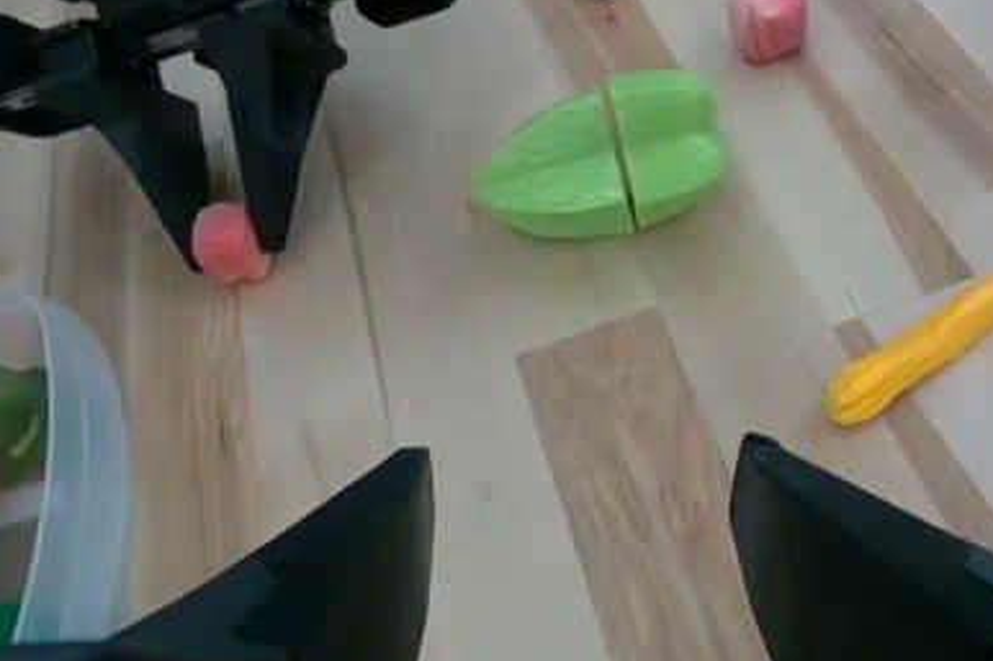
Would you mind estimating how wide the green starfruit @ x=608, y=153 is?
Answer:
44 millimeters
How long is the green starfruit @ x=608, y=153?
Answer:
73 millimeters
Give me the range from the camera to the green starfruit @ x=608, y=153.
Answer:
245 millimeters
